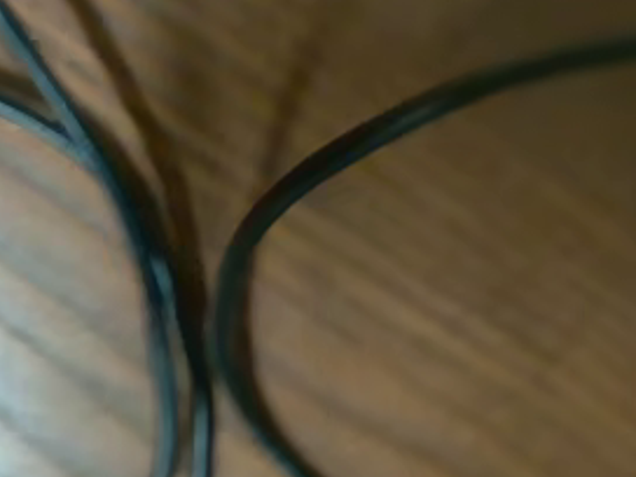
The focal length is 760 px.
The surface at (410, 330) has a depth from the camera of 19.0cm.
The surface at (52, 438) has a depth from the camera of 17.3cm.
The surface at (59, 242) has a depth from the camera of 16.6cm.
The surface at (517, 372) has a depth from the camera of 19.9cm.
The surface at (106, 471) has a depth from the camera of 17.7cm.
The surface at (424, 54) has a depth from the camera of 17.9cm.
